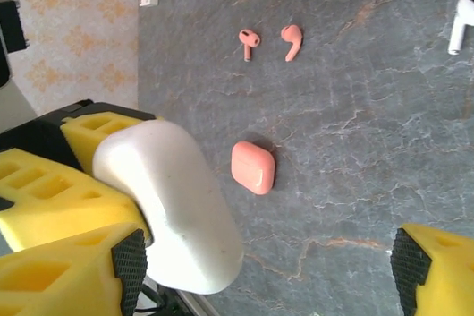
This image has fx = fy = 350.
Right or left: which direction should I push the white earbud seen at (471,17) to widen its gap from the photo's centre line?
(1) right
(2) left
-> 1
If someone slid the white earbud seen at (471,17) farther out on the gripper's same side, would it move right or left as seen by the camera?
(1) left
(2) right
-> 2
